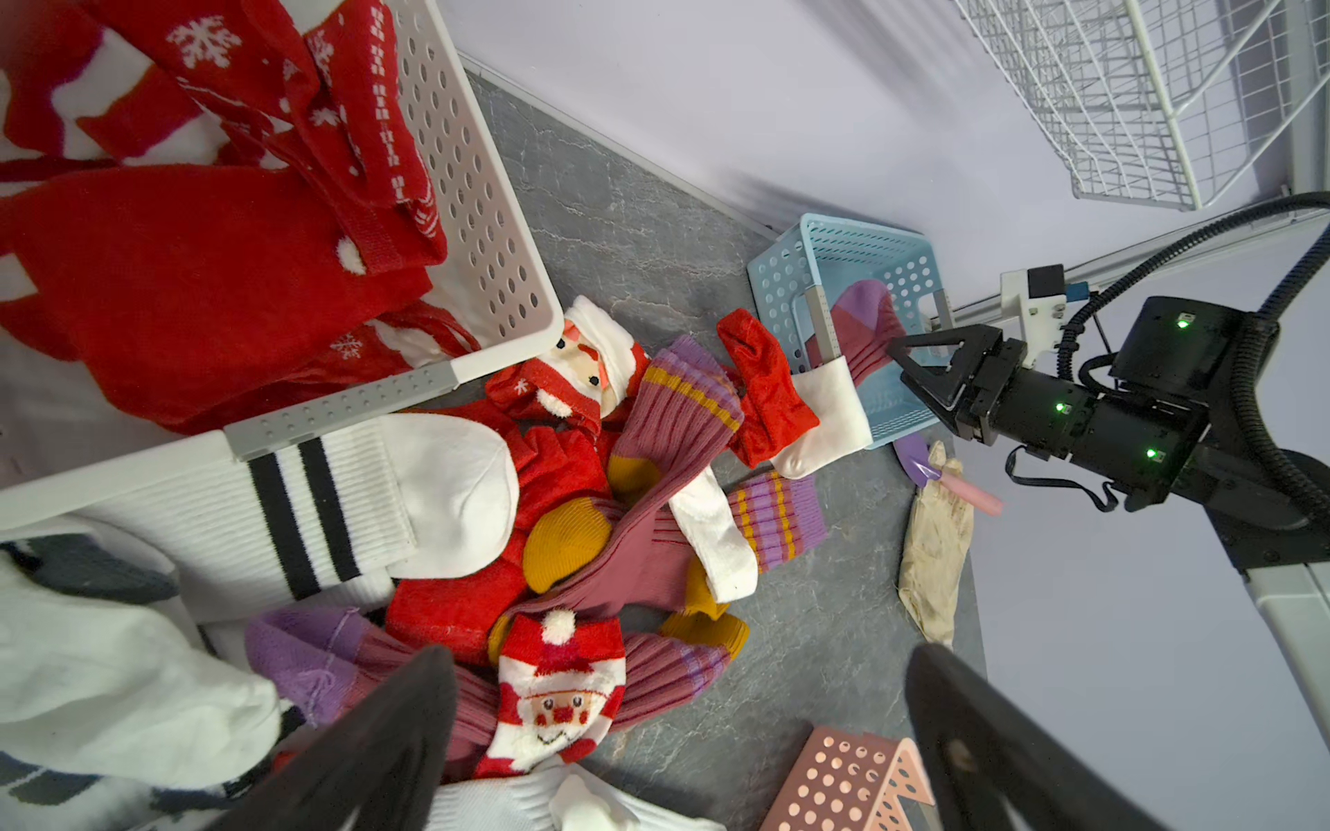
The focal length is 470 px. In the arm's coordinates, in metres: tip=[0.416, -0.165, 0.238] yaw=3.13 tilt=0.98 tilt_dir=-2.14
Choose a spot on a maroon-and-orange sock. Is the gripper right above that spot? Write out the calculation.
Maroon-and-orange sock: pixel (648, 562)
Spot straight below the gripper: (436, 614)
Error right in the picture ≈ 0.141 m
Error up in the picture ≈ 0.026 m
Picture right, in the arm's axes = (cos(yaw), sin(yaw)) = (cos(3.13), sin(3.13)) = (-1.000, 0.012)
Picture up, in the arm's axes = (-sin(yaw), cos(yaw)) = (-0.012, -1.000)
Move = error right × picture right + error up × picture up = 0.141 × (-1.000, 0.012) + 0.026 × (-0.012, -1.000) = (-0.141, -0.024) m
Goal = tip + move = (0.416, -0.165) + (-0.141, -0.024) = (0.275, -0.189) m
Distance to move = √((-0.141)² + (-0.024)²) = 0.143 m
Lined up (within 0.02 m)? 0.143 ≥ 0.02, so no
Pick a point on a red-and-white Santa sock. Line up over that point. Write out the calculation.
Red-and-white Santa sock: pixel (558, 701)
Spot straight below the gripper: (436, 614)
Error right in the picture ≈ 0.065 m
Error up in the picture ≈ -0.043 m
Picture right, in the arm's axes = (cos(yaw), sin(yaw)) = (cos(3.13), sin(3.13)) = (-1.000, 0.012)
Picture up, in the arm's axes = (-sin(yaw), cos(yaw)) = (-0.012, -1.000)
Move = error right × picture right + error up × picture up = 0.065 × (-1.000, 0.012) + (-0.043) × (-0.012, -1.000) = (-0.064, 0.044) m
Goal = tip + move = (0.416, -0.165) + (-0.064, 0.044) = (0.352, -0.121) m
Distance to move = √((-0.064)² + 0.044²) = 0.078 m
Lined up before moving (within 0.02 m)? 0.078 ≥ 0.02, so no
